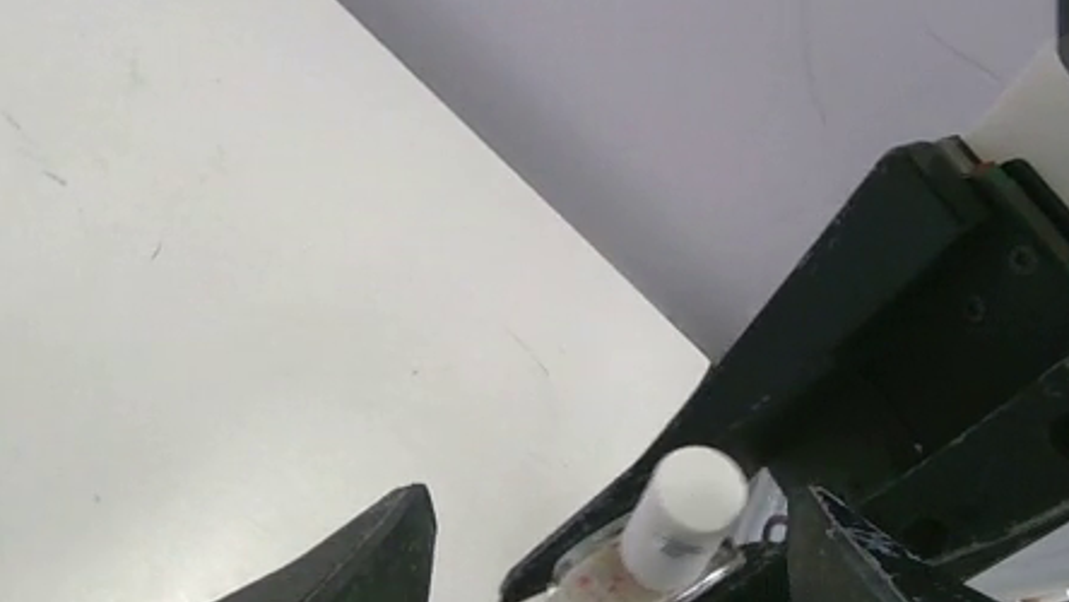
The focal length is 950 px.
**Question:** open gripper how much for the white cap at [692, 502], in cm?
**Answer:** About 1.4 centimetres

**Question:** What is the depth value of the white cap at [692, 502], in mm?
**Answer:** About 158 millimetres

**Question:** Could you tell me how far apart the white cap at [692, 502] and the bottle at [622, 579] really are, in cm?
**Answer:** About 3.0 centimetres

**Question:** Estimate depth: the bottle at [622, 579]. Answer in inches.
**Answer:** About 7.1 inches

